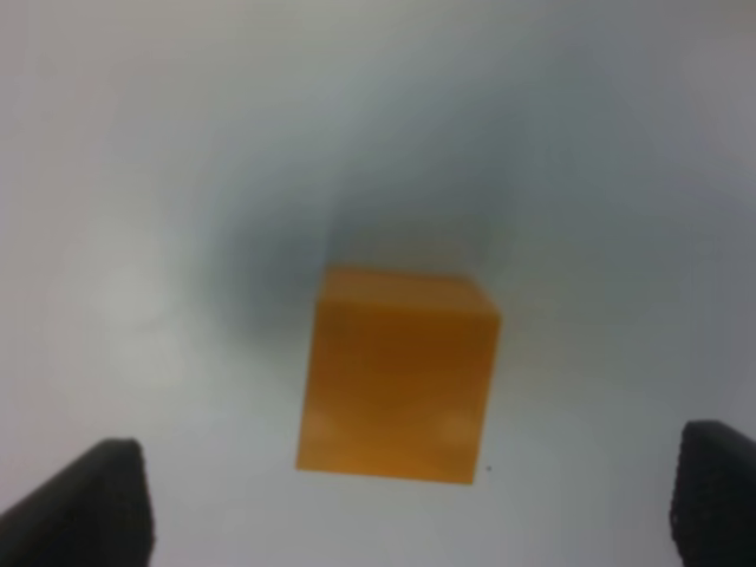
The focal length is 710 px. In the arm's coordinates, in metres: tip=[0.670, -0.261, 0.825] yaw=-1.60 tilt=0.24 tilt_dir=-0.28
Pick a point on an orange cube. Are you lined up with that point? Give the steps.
Orange cube: pixel (401, 376)
Going straight down, the gripper lands at: (386, 403)
Offset right in the picture ~ 0.004 m
Offset up in the picture ~ 0.006 m
Picture right, in the arm's axes = (cos(yaw), sin(yaw)) = (cos(-1.60), sin(-1.60)) = (-0.029, -1.000)
Picture up, in the arm's axes = (-sin(yaw), cos(yaw)) = (1.000, -0.029)
Move = offset right * picture right + offset up * picture up = 0.004 * (-0.029, -1.000) + 0.006 * (1.000, -0.029) = (0.006, -0.004) m
New position = tip + move = (0.670, -0.261) + (0.006, -0.004) = (0.676, -0.265) m
Length of the move = sqrt(0.006**2 + (-0.004)**2) = 0.007 m
Lined up (within 0.02 m)? 0.007 < 0.02, so yes
